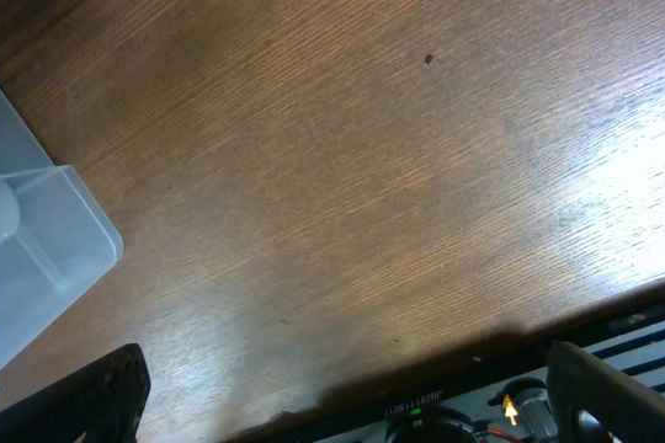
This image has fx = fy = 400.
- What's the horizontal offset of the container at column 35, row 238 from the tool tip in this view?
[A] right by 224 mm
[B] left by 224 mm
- B
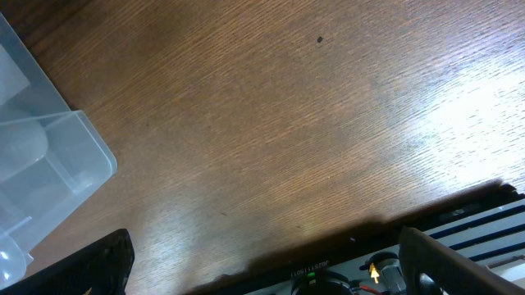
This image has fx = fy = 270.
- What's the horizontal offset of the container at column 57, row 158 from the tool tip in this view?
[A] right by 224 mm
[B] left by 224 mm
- B
